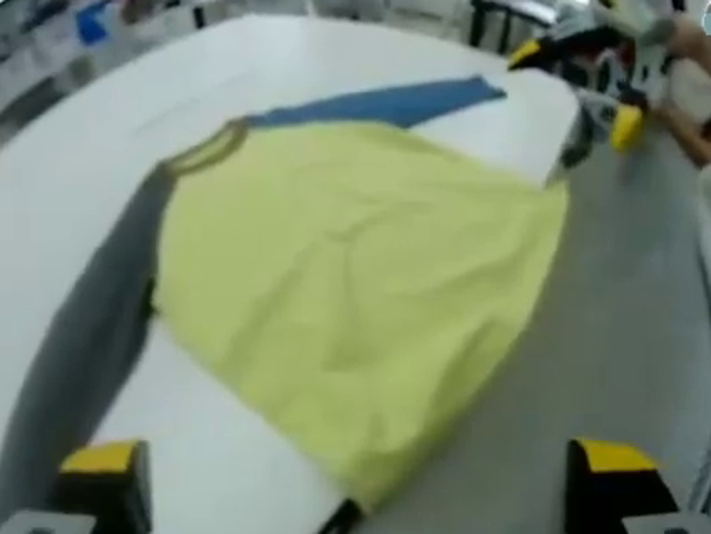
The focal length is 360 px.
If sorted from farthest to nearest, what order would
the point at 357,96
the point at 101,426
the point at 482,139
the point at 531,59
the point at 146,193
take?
the point at 357,96, the point at 482,139, the point at 146,193, the point at 531,59, the point at 101,426

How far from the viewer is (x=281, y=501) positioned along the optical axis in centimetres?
17.9

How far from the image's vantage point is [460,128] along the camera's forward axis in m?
0.45

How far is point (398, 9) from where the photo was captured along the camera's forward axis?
3.56 metres

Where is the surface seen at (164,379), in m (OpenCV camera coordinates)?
(-0.142, 0.080, 0.228)

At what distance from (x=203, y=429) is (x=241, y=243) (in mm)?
164

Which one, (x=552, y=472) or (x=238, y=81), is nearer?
(x=552, y=472)

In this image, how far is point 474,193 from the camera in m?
0.35

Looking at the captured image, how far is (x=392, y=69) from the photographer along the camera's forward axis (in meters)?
0.59

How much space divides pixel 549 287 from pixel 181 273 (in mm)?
319

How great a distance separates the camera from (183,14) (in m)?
1.79

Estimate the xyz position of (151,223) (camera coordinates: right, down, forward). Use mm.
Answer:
(-213, -49, 328)

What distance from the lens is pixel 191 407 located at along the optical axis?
215 millimetres

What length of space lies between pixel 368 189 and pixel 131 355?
0.27 metres

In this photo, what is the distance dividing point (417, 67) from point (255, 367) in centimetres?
61.8

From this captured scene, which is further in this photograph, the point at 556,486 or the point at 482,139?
the point at 482,139

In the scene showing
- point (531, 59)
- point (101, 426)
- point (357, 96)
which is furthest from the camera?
point (357, 96)

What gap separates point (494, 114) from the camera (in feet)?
1.59

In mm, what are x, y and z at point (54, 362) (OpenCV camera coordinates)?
(-272, 78, 226)

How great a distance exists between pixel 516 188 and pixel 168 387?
38.5cm

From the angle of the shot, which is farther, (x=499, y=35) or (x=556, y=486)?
(x=499, y=35)

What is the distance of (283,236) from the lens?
312 millimetres

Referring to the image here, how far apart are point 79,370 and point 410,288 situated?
0.950ft
